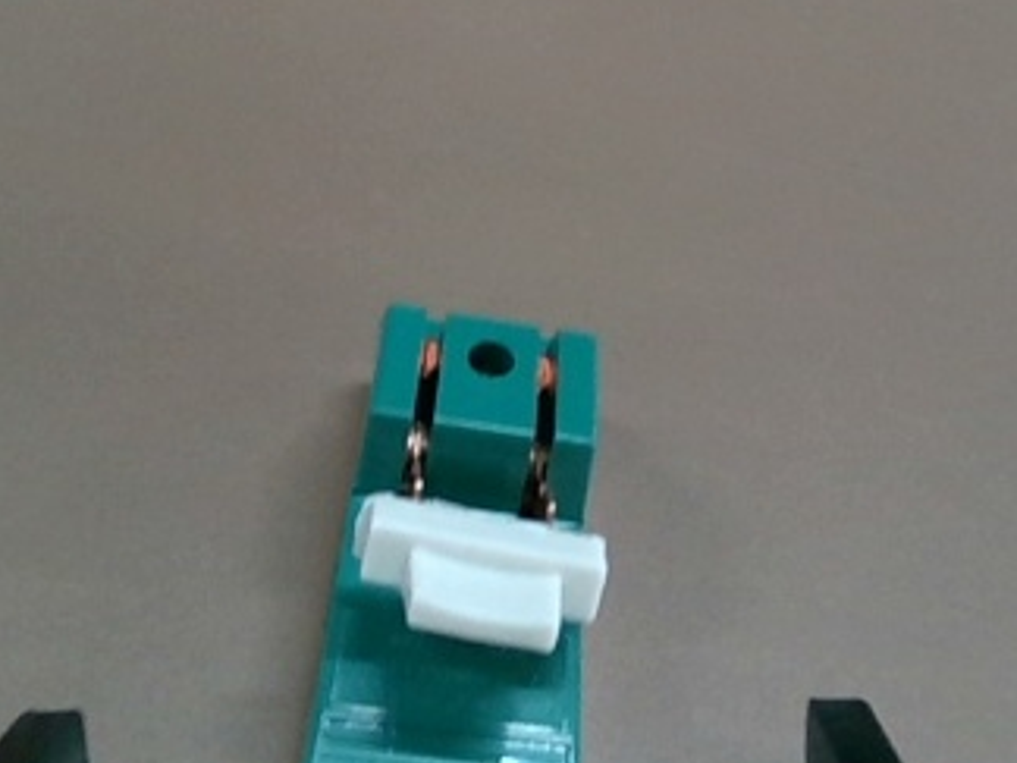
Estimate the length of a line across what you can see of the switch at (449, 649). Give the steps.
Actual span ≈ 4.1 cm
Edges: (325, 633), (581, 667)
Apparent span = √((581 − 325)² + (667 − 633)²) = 258 px
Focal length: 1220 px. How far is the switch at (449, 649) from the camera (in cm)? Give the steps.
Depth = focal length × actual span / apparent span = 1220 × 4.1 / 258 = 19.4 cm
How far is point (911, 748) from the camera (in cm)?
23.3
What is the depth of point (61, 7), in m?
0.341
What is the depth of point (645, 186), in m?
0.336
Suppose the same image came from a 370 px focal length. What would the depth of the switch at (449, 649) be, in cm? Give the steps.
Depth = focal length × actual span / apparent span = 370 × 4.1 / 258 = 5.9 cm
